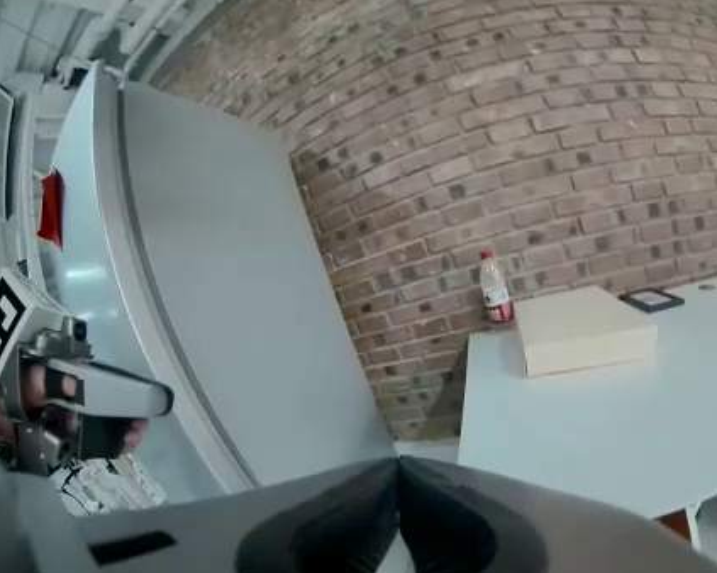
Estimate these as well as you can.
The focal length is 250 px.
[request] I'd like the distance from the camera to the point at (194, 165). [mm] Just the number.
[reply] 462
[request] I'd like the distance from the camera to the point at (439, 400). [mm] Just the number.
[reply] 794
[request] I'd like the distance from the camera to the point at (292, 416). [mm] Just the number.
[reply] 492
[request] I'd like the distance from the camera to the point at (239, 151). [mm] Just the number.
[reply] 598
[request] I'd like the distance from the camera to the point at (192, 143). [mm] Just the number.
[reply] 467
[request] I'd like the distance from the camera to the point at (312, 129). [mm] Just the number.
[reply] 820
